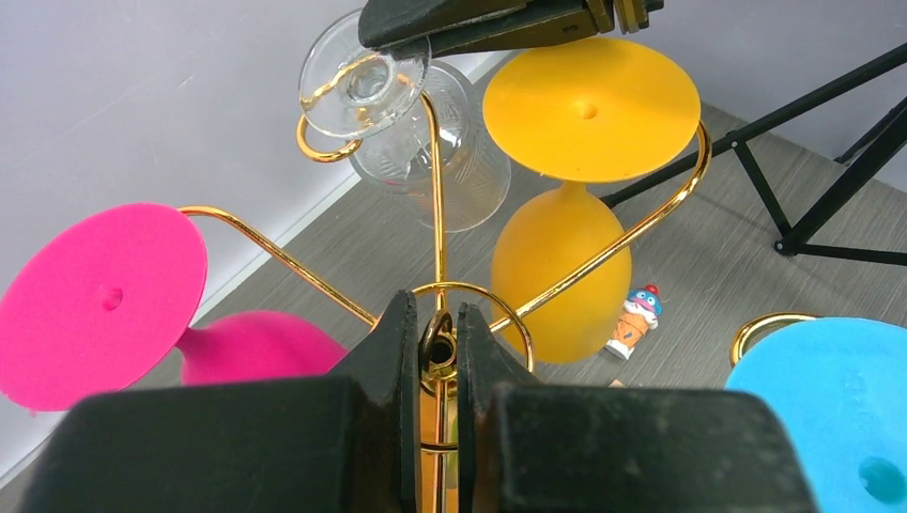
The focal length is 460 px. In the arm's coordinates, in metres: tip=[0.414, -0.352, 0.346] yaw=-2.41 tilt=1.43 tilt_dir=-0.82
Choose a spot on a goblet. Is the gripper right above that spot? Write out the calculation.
Goblet: at (590, 100)
Going straight down, the gripper lands at: (493, 462)
Gap right in the picture ~ 0.055 m
Gap up in the picture ~ 0.069 m
Picture right, in the arm's axes = (cos(yaw), sin(yaw)) = (cos(-2.41), sin(-2.41)) = (-0.744, -0.668)
Picture up, in the arm's axes = (-sin(yaw), cos(yaw)) = (0.668, -0.744)
Move = gap right * picture right + gap up * picture up = 0.055 * (-0.744, -0.668) + 0.069 * (0.668, -0.744) = (0.005, -0.088) m
Goal = tip + move = (0.414, -0.352) + (0.005, -0.088) = (0.419, -0.440) m
Length of the move = sqrt(0.005**2 + (-0.088)**2) = 0.088 m
Lined up (within 0.02 m)? 0.088 >= 0.02, so no
